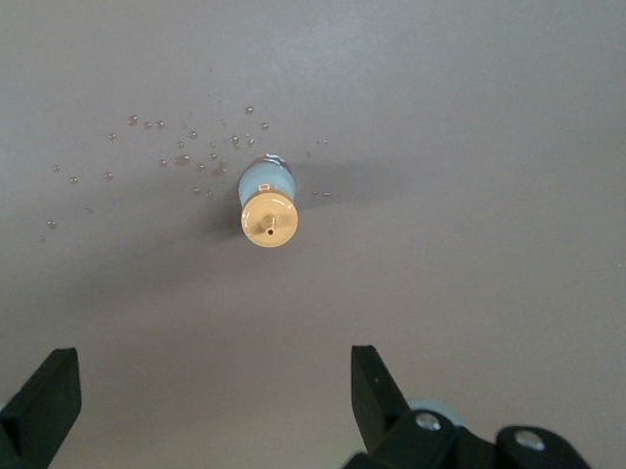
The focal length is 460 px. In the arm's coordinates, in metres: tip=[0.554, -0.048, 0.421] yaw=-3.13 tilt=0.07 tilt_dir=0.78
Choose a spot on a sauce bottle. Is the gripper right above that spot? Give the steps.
Sauce bottle: at (267, 209)
Spot straight below the gripper: (248, 198)
Offset right in the image ~ 0.019 m
Offset up in the image ~ -0.008 m
Image right, in the arm's axes = (cos(yaw), sin(yaw)) = (cos(-3.13), sin(-3.13)) = (-1.000, -0.012)
Image up, in the arm's axes = (-sin(yaw), cos(yaw)) = (0.012, -1.000)
Move = offset right * image right + offset up * image up = 0.019 * (-1.000, -0.012) + (-0.008) * (0.012, -1.000) = (-0.019, 0.008) m
Target = tip + move = (0.554, -0.048) + (-0.019, 0.008) = (0.535, -0.040) m
Length of the move = sqrt((-0.019)**2 + 0.008**2) = 0.021 m
Lined up (within 0.02 m)? 0.021 >= 0.02, so no
